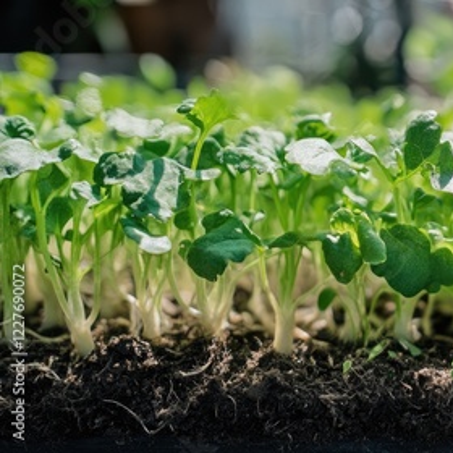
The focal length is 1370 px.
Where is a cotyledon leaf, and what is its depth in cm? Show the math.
Location: (220, 245)
Opposite edges: (193, 269), (243, 222)
Size in the image = sqrt((243 - 193)**2 + (269 - 222)**2) = 69 px
Physical size ~ 1.9 cm
Distance from the camera = focal length * physical size / size in the image = 1370 * 1.9 / 69 = 37.7 cm
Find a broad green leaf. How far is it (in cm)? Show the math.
Location: (144, 183)
Opposite edges: (99, 160), (186, 203)
Size in the image = sqrt((186 - 99)**2 + (203 - 160)**2) = 97 px
Physical size ~ 2.7 cm
Distance from the camera = focal length * physical size / size in the image = 1370 * 2.7 / 97 = 38.1 cm
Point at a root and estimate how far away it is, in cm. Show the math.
Location: (136, 418)
Opposite edges: (102, 400), (157, 432)
Size in the image = sqrt((157 - 102)**2 + (432 - 400)**2) = 64 px
Physical size ~ 1.8 cm
Distance from the camera = focal length * physical size / size in the image = 1370 * 1.8 / 64 = 38.5 cm
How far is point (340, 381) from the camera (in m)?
0.405
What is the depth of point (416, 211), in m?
0.421
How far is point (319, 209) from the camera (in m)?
0.450
